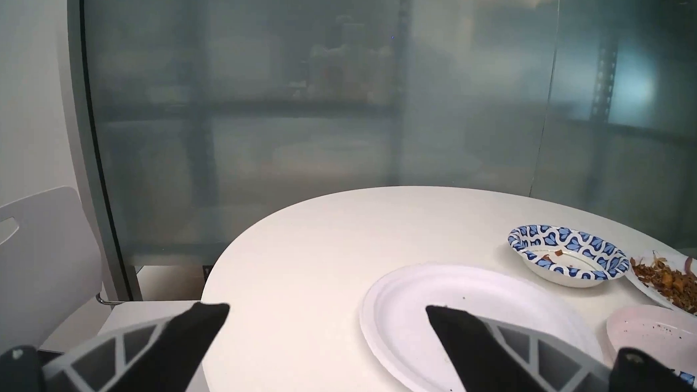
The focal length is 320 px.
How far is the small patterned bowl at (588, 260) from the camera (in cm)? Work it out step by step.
True size: about 16.9 cm
Edges: (508, 242), (626, 271)
Size in pixels = sqrt((626 - 508)^2 + (271 - 242)^2) = 122 px
Distance from the camera = focal length * true size / size in pixels = 320 * 16.9 / 122 = 44.3 cm
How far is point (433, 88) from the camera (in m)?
0.88
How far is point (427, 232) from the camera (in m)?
0.60
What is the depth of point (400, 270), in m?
0.44
